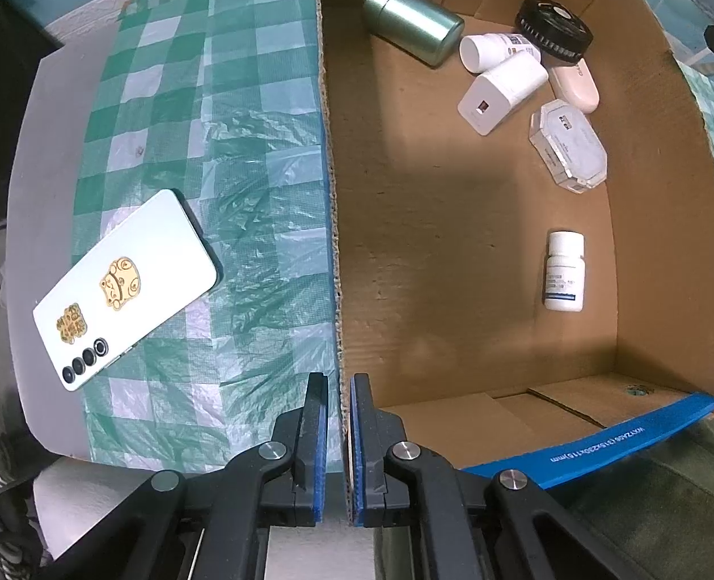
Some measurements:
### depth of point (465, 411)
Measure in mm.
It's about 185 millimeters away.

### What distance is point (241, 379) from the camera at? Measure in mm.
It's roughly 203 millimeters from the lens.

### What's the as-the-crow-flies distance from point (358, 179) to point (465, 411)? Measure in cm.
Best guess: 15.3 centimeters.

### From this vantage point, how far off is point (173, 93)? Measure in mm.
I'd say 200 millimeters.

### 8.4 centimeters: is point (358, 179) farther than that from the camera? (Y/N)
Y

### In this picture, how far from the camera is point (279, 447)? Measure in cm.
I'd say 8.0 centimeters.

